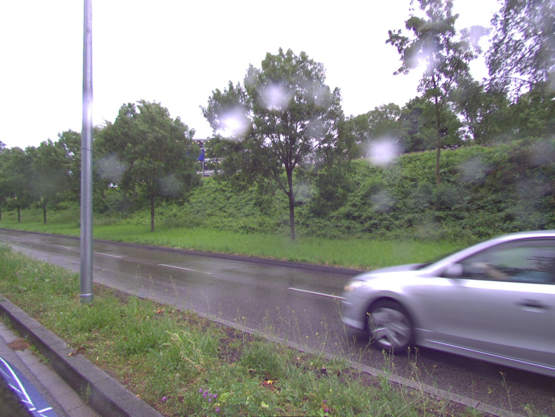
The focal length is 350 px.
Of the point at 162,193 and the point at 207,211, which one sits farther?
the point at 207,211

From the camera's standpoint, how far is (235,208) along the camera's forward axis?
1207 inches

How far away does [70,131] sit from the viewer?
3711 cm

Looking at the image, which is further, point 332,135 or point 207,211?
point 207,211

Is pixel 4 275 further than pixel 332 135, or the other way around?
pixel 332 135

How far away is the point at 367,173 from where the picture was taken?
2545 cm

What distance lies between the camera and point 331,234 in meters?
18.9

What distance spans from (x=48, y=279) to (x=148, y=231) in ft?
71.6

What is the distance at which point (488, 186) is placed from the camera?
1787 cm

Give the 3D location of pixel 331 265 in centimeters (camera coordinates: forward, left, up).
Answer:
(1109, -174, -177)

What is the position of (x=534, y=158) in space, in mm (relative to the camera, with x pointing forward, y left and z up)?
(17940, -13739, 2559)

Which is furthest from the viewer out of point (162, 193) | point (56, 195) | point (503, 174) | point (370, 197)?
point (56, 195)

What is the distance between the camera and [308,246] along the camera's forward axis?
47.0 ft

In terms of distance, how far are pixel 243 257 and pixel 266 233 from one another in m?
8.23

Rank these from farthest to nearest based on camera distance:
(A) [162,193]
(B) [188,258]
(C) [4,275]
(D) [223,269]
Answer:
(A) [162,193] > (B) [188,258] > (D) [223,269] > (C) [4,275]

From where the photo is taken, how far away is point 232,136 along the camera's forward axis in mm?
14213

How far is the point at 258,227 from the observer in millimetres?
23082

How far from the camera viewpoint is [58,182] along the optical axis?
35.5 m

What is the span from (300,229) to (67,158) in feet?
86.2

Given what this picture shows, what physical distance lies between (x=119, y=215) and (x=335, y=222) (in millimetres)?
32132

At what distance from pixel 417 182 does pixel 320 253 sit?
1265cm

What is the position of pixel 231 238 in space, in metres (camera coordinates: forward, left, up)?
(20.28, 2.66, -1.71)

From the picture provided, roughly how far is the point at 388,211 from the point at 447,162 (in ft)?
19.1
